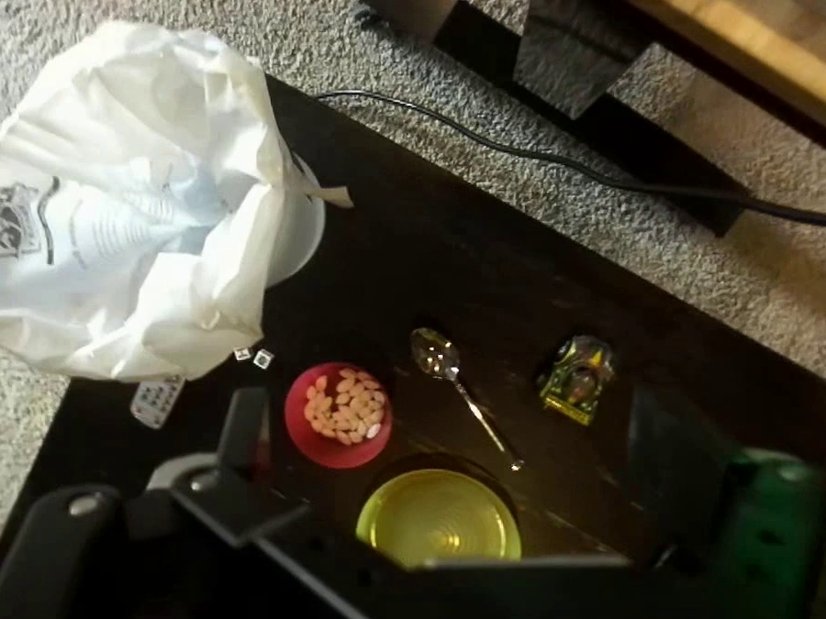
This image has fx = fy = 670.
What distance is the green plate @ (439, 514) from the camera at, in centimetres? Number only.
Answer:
78.4
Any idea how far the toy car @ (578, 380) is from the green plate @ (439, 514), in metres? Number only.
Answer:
0.224
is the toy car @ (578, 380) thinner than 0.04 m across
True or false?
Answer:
false
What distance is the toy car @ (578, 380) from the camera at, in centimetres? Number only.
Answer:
70.6
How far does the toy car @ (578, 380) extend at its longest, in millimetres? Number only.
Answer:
86
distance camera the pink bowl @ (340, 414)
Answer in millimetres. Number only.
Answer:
794
